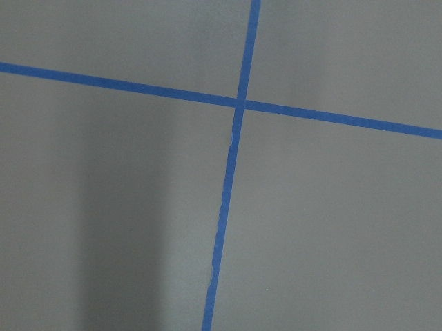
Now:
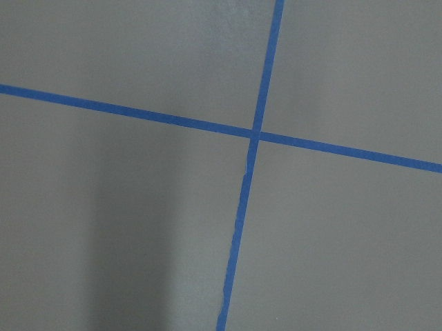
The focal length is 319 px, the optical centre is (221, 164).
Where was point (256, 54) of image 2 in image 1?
[239, 19]
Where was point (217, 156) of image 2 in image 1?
[201, 127]
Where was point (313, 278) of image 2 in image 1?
[303, 249]
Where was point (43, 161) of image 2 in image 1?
[24, 136]
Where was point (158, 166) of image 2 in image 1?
[141, 139]
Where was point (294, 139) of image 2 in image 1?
[281, 107]
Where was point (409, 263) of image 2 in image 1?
[401, 231]
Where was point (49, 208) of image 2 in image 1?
[32, 185]
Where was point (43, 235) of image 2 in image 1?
[28, 212]
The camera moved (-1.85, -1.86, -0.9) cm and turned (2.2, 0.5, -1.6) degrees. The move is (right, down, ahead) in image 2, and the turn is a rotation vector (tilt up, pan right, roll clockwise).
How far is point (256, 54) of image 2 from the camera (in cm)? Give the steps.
Same point in image 1: (239, 19)
Lens distortion: small
Without the rotation = (239, 19) rotated by (-2.2, -0.5, 1.6) degrees = (240, 34)
Shift in y = 34 − 54 = -20 px
Pixels from centre = 34 − 164 = -130 px
Depth = (focal length × move down − pixels from centre × move ahead) ÷ shift = (319 × (-1.86) − (-130) × (-0.9)) ÷ (-20) = (-593.34 − 117) ÷ (-20) = -710.34 ÷ (-20) = 35.5 cm
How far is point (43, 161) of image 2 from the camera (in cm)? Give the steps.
Same point in image 1: (24, 136)
Lens distortion: small
Without the rotation = (24, 136) rotated by (-2.2, -0.5, 1.6) degrees = (21, 143)
Shift in x = 21 − 43 = -22 px
Pixels from centre = 21 − 221 = -200 px
Depth = (focal length × move right − pixels from centre × move ahead) ÷ shift = (319 × (-1.85) − (-200) × (-0.9)) ÷ (-22) = (-590.15 − 180) ÷ (-22) = -770.15 ÷ (-22) = 35.0 cm
